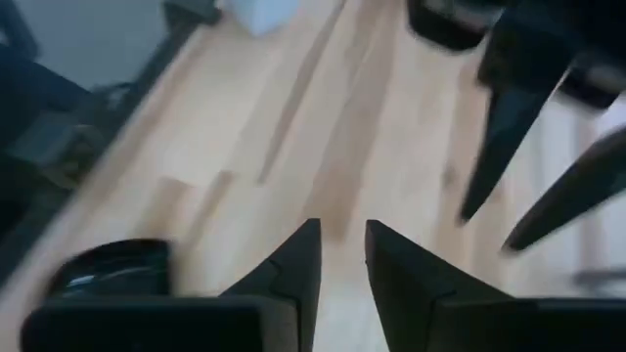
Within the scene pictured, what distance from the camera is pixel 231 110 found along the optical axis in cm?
32.6

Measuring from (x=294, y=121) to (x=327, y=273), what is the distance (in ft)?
0.518

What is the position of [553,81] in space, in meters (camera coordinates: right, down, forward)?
(0.092, -0.037, 0.122)

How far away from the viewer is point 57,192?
0.258 meters

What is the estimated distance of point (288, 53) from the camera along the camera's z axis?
372 mm

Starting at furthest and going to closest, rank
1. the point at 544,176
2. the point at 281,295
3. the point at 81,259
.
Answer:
1. the point at 544,176
2. the point at 81,259
3. the point at 281,295

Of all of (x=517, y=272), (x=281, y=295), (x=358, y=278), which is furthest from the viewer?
(x=517, y=272)

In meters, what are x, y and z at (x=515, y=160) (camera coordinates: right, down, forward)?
(0.246, -0.022, 0.387)

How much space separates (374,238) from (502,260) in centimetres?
30.5

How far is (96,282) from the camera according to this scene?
0.216m

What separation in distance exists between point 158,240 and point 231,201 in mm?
67

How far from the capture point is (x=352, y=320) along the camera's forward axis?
0.274 m

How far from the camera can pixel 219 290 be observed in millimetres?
259

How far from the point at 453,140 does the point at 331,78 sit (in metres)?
0.162

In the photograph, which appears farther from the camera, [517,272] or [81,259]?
[517,272]

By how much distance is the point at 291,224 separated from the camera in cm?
29.4

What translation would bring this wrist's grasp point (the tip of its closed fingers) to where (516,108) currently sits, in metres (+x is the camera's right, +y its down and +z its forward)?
(0.071, -0.047, 0.018)

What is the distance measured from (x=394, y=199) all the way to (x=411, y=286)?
268mm

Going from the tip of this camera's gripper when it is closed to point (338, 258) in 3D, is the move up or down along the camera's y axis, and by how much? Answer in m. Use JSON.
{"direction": "down", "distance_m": 0.055}

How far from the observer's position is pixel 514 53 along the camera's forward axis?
0.122 metres

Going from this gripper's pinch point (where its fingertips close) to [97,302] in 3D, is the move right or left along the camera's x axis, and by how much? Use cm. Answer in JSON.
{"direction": "left", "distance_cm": 3.5}

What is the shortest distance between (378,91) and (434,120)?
0.254 feet

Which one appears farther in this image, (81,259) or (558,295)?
(558,295)

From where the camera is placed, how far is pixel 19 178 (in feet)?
0.830

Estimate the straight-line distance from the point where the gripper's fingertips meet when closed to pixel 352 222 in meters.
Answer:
0.203

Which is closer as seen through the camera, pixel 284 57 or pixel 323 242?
pixel 323 242

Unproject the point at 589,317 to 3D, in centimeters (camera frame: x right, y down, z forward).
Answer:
(3.1, 1.6, 3.5)
